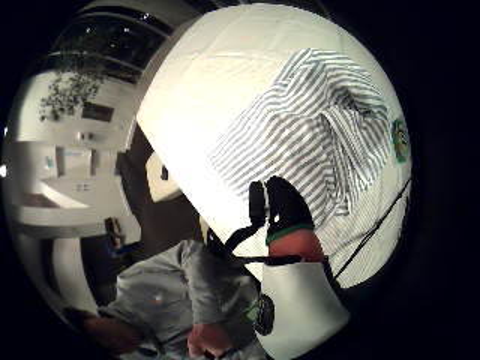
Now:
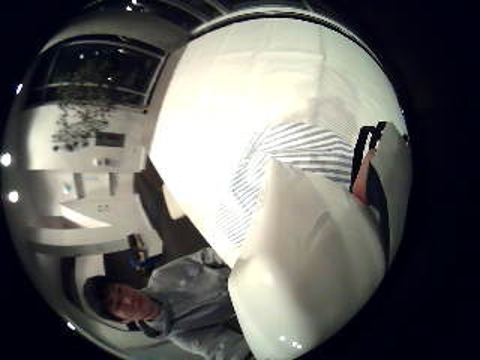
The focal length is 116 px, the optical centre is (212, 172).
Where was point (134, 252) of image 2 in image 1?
[110, 238]
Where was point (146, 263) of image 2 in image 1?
[122, 250]
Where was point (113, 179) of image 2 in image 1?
[95, 157]
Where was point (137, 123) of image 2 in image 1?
[127, 97]
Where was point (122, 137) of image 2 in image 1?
[110, 111]
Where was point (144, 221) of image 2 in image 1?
[123, 205]
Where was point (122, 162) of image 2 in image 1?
[106, 139]
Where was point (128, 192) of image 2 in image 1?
[109, 173]
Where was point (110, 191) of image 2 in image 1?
[91, 170]
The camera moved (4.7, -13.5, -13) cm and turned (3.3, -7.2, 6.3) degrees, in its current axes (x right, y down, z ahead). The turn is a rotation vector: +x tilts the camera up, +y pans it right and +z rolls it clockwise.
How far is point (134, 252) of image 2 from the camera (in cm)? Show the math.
Same point in image 1: (110, 238)
Lens distortion: too large to triangulate
Estimated depth ~ 181.9 cm
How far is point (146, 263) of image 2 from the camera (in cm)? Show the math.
Same point in image 1: (122, 250)
Lens distortion: too large to triangulate
Estimated depth ~ 209.3 cm
